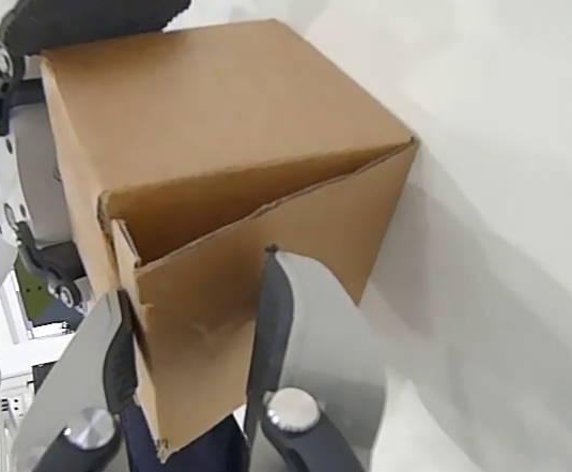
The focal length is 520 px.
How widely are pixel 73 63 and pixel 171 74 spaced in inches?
1.14

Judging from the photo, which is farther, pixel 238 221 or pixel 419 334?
pixel 419 334

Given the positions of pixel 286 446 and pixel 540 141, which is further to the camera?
pixel 540 141

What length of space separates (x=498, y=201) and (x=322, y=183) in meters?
0.04

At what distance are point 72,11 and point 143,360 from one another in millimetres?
98

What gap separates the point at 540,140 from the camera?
9.9 centimetres

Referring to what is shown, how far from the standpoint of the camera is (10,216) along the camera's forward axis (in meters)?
0.21

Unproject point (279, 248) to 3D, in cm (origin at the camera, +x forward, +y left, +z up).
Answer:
(12.3, 0.2, -0.3)

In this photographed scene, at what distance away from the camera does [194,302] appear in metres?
0.12

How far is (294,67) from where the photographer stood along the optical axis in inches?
6.04

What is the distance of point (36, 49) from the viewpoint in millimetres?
148

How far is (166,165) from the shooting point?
0.11m

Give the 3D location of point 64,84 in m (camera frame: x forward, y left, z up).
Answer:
(0.134, 0.060, 0.041)

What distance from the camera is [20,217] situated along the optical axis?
0.652 ft

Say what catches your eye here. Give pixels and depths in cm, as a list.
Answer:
- carton (227, 116): 12.9 cm

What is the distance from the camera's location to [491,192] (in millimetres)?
112

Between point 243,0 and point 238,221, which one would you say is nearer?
point 238,221

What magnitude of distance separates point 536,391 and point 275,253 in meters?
0.06
